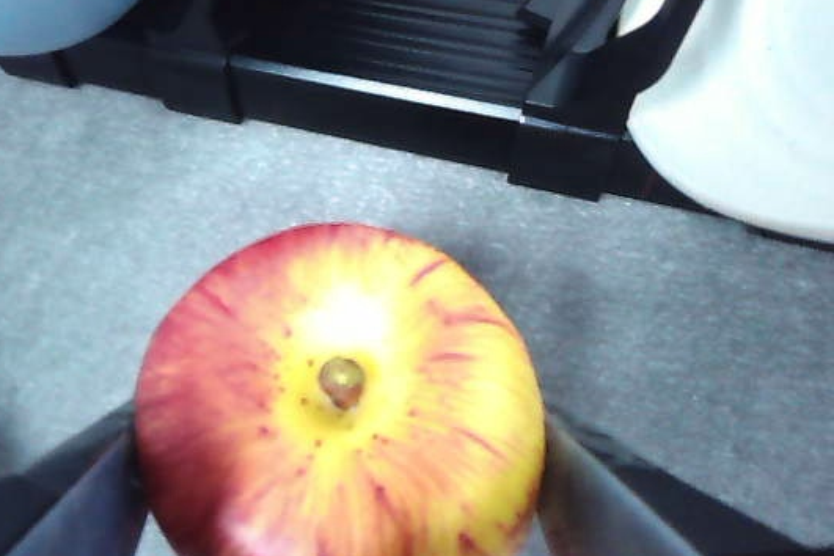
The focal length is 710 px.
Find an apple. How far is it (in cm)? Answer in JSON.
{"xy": [340, 410], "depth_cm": 10.4}
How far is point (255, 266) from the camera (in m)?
0.115
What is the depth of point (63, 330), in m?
0.187
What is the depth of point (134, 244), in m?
0.194
